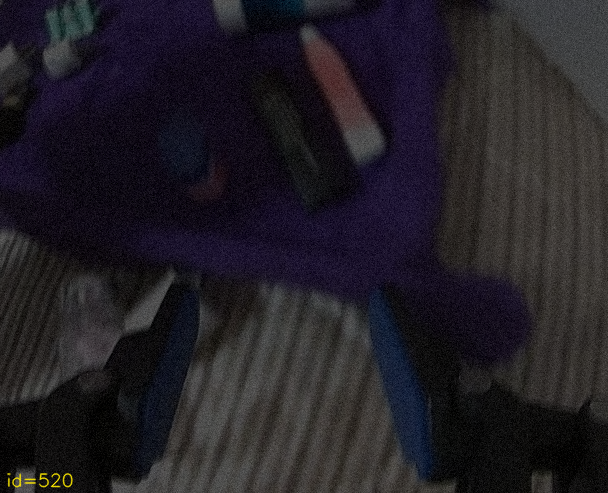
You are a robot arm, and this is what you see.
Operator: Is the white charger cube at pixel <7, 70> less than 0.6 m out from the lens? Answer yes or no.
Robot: Yes
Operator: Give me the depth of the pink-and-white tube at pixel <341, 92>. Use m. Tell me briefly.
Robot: Somewhere near 0.202 m.
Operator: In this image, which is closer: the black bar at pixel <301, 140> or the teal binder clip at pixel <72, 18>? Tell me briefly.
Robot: The black bar is in front.
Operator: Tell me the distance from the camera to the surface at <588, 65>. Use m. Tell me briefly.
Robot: That's 0.170 m.
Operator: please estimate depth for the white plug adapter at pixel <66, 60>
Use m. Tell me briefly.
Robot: Depth: 0.244 m.
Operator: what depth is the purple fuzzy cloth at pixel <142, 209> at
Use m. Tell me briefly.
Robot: Around 0.211 m.
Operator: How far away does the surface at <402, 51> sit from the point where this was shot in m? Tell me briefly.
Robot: About 0.192 m from the camera.
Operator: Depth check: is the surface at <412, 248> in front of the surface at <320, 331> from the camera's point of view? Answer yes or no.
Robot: Yes
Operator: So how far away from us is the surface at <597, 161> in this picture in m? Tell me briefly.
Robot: That's 0.185 m.
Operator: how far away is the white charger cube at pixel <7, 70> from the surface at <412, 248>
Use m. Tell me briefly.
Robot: I'd say 0.288 m.
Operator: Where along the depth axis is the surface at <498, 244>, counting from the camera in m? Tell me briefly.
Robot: 0.181 m, roughly.
